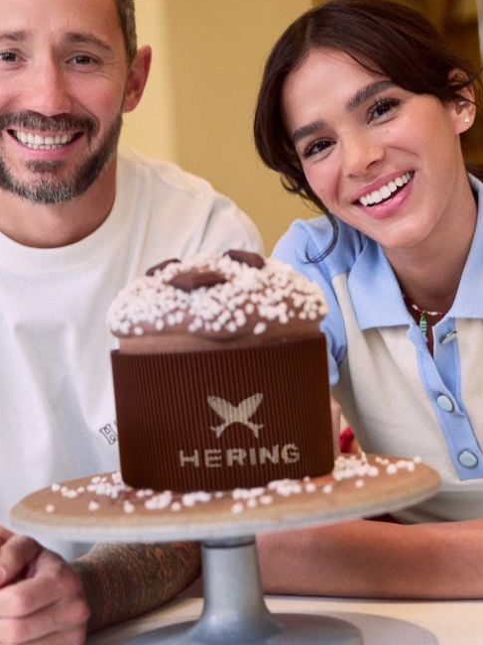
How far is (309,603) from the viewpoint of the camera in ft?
4.04

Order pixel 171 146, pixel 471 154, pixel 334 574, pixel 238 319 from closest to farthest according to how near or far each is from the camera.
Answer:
1. pixel 238 319
2. pixel 334 574
3. pixel 171 146
4. pixel 471 154

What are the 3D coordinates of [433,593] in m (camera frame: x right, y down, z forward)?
(0.17, 0.24, 1.20)

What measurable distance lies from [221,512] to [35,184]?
78 cm

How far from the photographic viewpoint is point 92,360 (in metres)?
1.61

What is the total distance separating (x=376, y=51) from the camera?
60.9 inches

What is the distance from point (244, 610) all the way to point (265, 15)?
94.3 inches

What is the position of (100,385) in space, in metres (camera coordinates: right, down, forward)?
(-0.17, 0.08, 1.61)

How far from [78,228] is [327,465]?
2.30 ft

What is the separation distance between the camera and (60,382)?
1.62m

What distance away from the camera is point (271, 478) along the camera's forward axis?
1.02 m

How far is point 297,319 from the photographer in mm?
1042

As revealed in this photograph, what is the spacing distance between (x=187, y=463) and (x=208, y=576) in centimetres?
9

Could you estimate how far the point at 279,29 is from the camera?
10.7ft

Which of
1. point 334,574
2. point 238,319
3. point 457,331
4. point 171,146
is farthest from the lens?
point 171,146

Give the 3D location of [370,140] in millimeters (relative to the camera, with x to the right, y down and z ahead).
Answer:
(150, -212, 1537)

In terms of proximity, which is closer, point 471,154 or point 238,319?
point 238,319

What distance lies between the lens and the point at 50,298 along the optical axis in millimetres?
1619

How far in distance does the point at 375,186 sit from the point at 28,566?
64 centimetres

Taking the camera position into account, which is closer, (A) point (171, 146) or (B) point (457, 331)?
(B) point (457, 331)

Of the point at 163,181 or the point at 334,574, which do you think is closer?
the point at 334,574

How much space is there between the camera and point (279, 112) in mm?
1625

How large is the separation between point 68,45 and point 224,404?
2.34 feet
